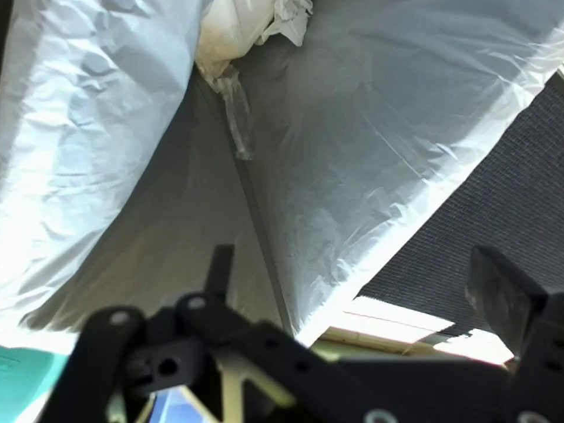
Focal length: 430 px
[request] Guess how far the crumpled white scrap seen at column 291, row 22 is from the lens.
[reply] Approx. 48 centimeters
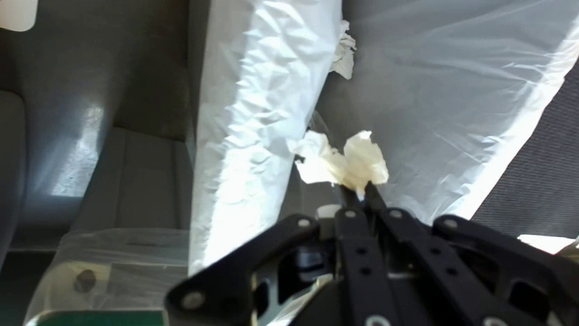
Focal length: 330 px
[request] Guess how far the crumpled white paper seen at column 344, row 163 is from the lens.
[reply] Approx. 16 centimeters
